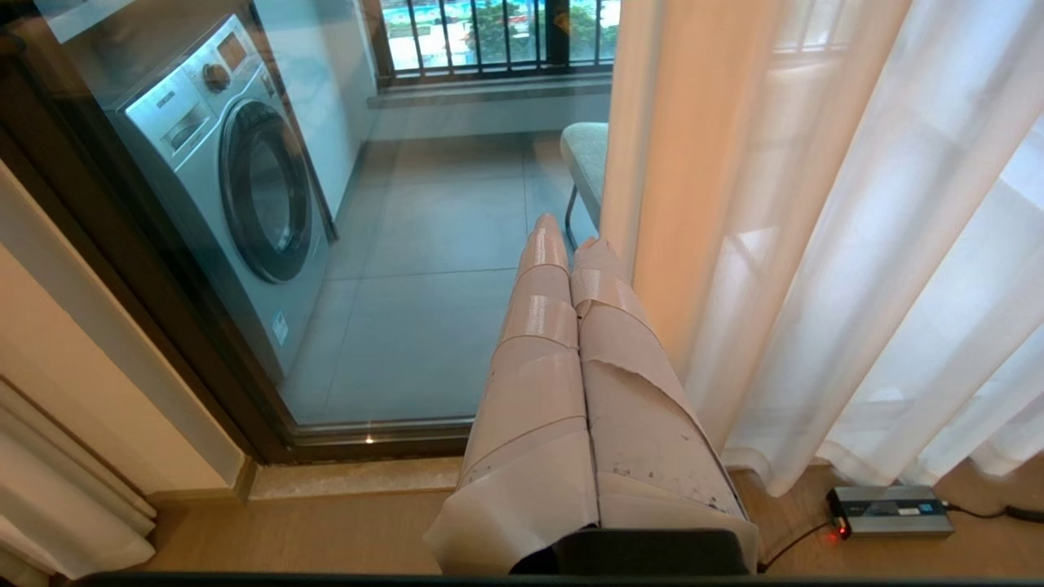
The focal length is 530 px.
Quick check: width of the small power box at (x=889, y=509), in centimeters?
10.3 cm wide.
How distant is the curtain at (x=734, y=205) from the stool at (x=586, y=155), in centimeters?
22.5 cm or so.
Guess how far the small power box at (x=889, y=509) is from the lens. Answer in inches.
Approximately 45.9 in.
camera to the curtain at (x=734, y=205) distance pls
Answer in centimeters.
66.0 cm, roughly.
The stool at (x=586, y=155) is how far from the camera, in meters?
The stool at (x=586, y=155) sits about 0.774 m away.
